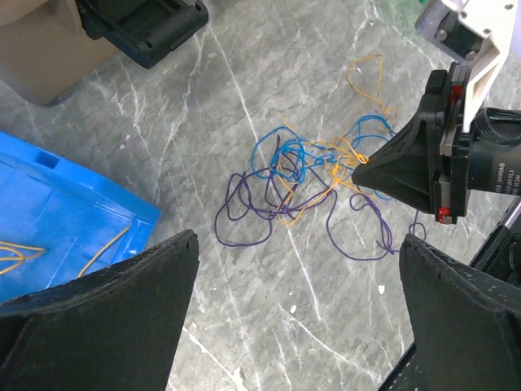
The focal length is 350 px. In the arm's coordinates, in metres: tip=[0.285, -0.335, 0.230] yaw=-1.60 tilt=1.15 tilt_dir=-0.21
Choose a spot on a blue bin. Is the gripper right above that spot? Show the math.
Blue bin: at (44, 204)
Going straight down, the gripper lands at: (224, 260)
Error right in the picture ≈ -0.152 m
Error up in the picture ≈ 0.042 m
Picture right, in the arm's axes = (cos(yaw), sin(yaw)) = (cos(-1.60), sin(-1.60)) = (-0.029, -1.000)
Picture up, in the arm's axes = (-sin(yaw), cos(yaw)) = (1.000, -0.029)
Move = error right × picture right + error up × picture up = -0.152 × (-0.029, -1.000) + 0.042 × (1.000, -0.029) = (0.046, 0.151) m
Goal = tip + move = (0.285, -0.335) + (0.046, 0.151) = (0.331, -0.184) m
Length of the move = √(0.046² + 0.151²) = 0.158 m
Lined up (within 0.02 m)? 0.158 ≥ 0.02, so no
